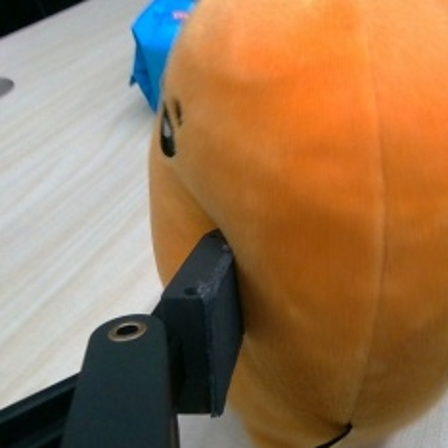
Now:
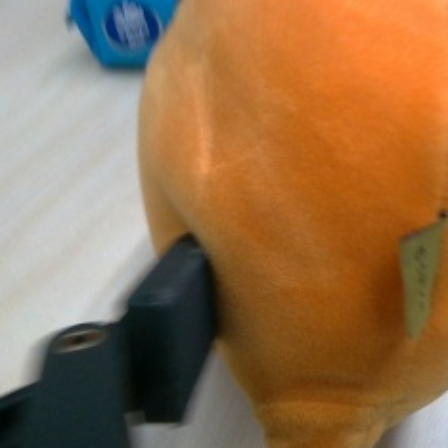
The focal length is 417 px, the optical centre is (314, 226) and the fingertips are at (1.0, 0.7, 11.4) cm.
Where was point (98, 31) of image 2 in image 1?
[155, 86]
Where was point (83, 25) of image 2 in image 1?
[142, 81]
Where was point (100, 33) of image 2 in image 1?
[156, 88]
